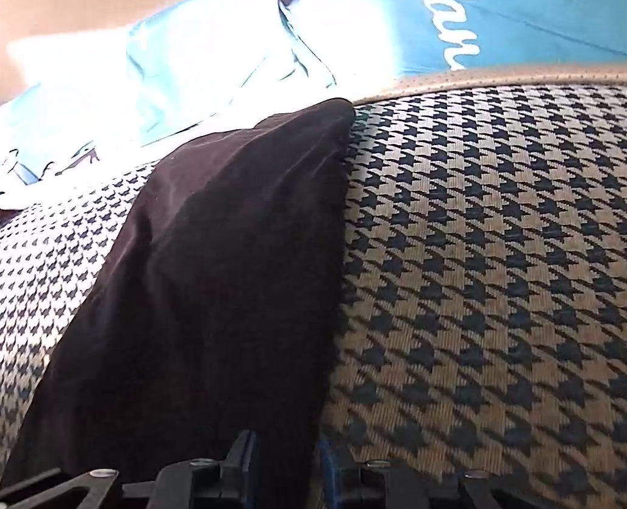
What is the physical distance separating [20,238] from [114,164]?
0.163 m

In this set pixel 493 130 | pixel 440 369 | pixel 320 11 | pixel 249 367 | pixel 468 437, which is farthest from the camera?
pixel 320 11

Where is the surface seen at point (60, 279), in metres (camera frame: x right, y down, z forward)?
(-0.259, 0.017, 0.418)

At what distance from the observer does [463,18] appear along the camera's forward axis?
40.8 cm

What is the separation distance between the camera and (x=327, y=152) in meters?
0.360

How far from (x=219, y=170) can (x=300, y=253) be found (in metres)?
0.126

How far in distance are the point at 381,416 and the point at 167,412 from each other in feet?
0.395

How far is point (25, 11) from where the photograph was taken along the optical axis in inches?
31.09

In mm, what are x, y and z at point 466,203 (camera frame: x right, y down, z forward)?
(100, -36, 289)

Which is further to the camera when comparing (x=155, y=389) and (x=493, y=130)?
(x=493, y=130)

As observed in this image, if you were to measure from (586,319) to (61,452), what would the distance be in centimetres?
30.9

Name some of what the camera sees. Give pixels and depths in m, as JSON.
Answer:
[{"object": "patterned bed cover", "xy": [557, 309], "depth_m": 0.206}, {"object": "pillows", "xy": [527, 4], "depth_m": 0.377}]

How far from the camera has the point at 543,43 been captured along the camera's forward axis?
0.390 metres

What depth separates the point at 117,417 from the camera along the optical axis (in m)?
0.241

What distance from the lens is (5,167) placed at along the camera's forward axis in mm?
662

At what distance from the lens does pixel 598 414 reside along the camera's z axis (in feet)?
0.515

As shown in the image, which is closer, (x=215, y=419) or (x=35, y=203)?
(x=215, y=419)

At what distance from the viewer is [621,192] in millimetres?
249
